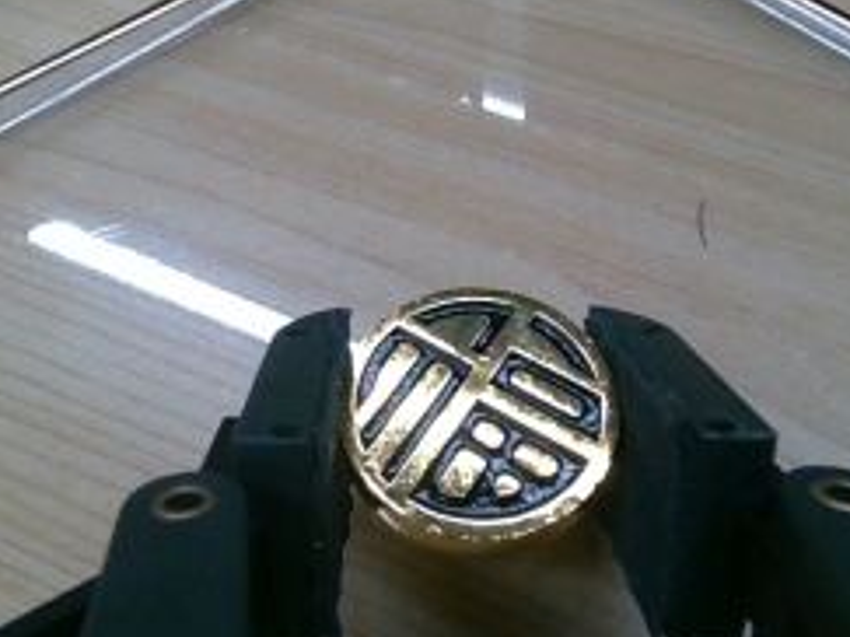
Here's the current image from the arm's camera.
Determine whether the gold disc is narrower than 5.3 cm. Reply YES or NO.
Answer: YES
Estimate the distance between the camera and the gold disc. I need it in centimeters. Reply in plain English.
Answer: The distance from the camera to the gold disc comes out to 8.1 cm.
